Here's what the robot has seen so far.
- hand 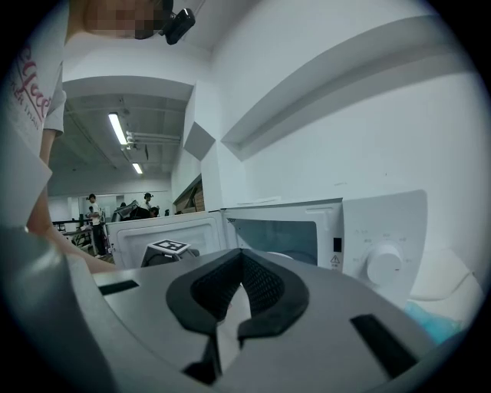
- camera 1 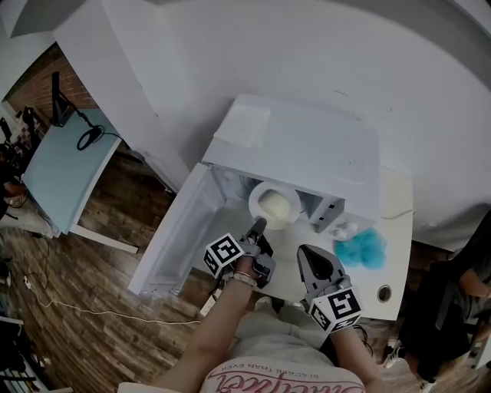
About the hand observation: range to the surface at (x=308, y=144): 18.6 inches
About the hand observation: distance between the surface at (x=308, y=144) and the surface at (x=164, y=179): 225.8 inches
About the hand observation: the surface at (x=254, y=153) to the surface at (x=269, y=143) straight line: 5.5 inches
